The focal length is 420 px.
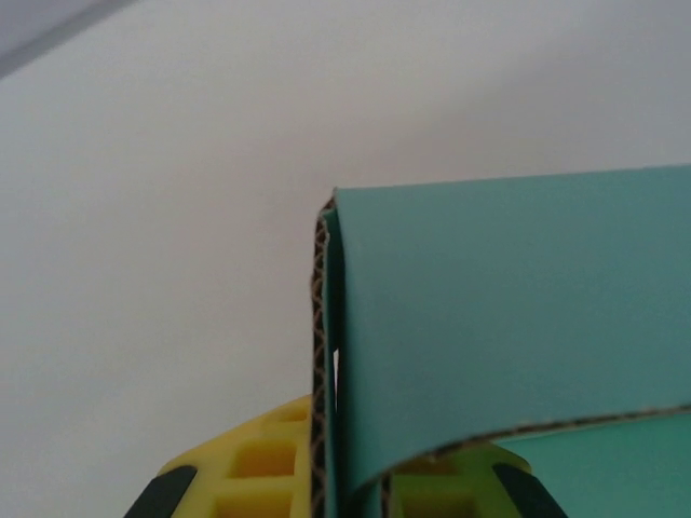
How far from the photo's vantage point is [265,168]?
290 millimetres

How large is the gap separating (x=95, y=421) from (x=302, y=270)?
0.154 metres

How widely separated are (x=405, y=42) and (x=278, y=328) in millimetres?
225

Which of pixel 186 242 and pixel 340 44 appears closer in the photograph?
pixel 186 242

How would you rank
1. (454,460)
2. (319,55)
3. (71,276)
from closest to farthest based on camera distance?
(454,460)
(71,276)
(319,55)

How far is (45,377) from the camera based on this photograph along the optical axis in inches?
10.30

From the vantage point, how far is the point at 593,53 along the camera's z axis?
295 millimetres

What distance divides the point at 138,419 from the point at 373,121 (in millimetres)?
242

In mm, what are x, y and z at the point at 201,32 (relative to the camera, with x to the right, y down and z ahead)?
(-109, -177, 328)

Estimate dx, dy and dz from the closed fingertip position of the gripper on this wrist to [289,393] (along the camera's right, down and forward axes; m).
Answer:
(-0.032, 0.044, 0.154)

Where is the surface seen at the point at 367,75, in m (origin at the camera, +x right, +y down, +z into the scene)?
(0.019, -0.133, 0.304)

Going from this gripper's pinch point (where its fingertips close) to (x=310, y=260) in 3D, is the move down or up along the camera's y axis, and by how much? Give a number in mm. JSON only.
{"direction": "up", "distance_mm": 34}

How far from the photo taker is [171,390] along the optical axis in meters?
0.253

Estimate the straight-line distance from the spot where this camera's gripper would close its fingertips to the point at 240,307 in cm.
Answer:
18.3

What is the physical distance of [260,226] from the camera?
0.913 ft

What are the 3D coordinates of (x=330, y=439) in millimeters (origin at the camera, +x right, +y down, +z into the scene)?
(-2, 30, 71)

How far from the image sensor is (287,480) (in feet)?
0.197

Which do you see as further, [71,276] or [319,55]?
[319,55]

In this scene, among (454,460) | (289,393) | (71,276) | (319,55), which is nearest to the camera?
(454,460)

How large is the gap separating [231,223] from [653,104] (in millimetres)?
293

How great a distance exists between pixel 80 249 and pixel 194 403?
0.435ft

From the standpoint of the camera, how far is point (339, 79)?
0.305m

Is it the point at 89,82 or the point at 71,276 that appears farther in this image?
the point at 89,82

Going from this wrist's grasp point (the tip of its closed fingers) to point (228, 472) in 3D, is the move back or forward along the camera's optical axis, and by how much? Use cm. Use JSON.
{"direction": "back", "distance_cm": 3.1}

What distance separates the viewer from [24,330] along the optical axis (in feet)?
0.890

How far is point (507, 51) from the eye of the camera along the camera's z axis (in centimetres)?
30.1

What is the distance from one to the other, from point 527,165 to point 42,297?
1.084ft
